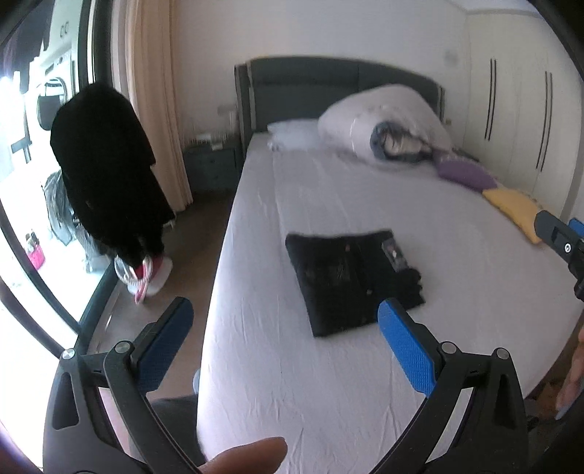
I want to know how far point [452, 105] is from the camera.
By my estimate, point [452, 105] is 1.57 meters from the camera.
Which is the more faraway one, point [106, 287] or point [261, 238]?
Out of point [106, 287] and point [261, 238], the one further from the camera is point [106, 287].
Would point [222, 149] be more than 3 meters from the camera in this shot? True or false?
False
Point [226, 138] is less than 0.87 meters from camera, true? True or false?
False
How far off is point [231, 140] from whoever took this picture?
Along the camera's viewing axis, point [231, 140] is 1.77 meters out.
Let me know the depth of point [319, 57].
From the viewpoint of this photo, point [319, 57] is 1.40 meters away.
